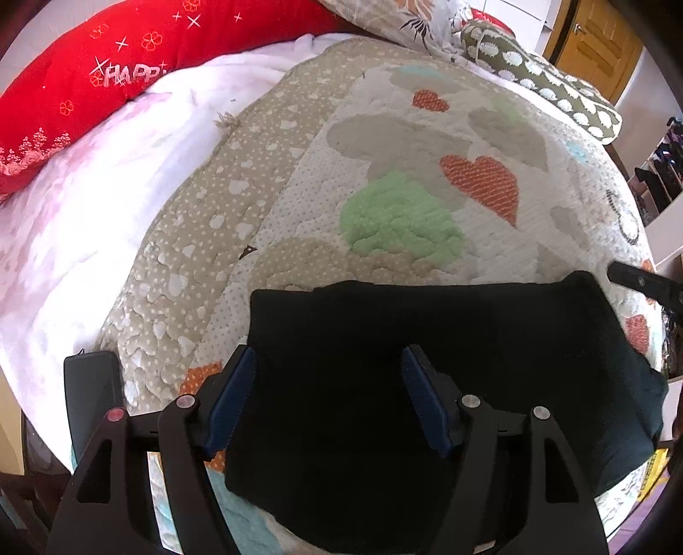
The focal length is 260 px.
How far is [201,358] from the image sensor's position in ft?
0.513

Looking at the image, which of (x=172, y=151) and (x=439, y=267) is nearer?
(x=439, y=267)

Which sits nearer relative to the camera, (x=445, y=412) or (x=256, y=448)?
(x=445, y=412)

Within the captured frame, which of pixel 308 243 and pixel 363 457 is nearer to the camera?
pixel 363 457

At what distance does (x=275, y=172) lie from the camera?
213 millimetres

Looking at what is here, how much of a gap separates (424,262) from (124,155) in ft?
1.274

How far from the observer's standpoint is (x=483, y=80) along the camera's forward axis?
0.311 metres

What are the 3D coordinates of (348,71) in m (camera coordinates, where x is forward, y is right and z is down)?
(0.272, 0.027, -0.280)

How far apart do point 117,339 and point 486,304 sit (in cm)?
27.7

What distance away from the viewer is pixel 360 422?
129 millimetres

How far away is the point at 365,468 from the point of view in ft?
0.390

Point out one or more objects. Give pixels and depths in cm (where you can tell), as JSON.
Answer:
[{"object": "wooden door", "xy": [598, 43]}, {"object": "black pants", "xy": [448, 363], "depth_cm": 13.9}, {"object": "red pillow", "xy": [86, 81]}, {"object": "white blanket", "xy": [86, 222]}, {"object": "heart-patterned quilt", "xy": [406, 179], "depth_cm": 20.9}]

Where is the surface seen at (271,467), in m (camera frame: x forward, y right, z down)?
(0.121, -0.033, 0.109)

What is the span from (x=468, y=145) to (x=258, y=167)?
0.729 ft

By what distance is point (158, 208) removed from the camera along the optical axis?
0.200 m

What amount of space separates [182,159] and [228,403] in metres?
0.249

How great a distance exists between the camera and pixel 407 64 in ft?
1.000

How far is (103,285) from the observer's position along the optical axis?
0.575ft
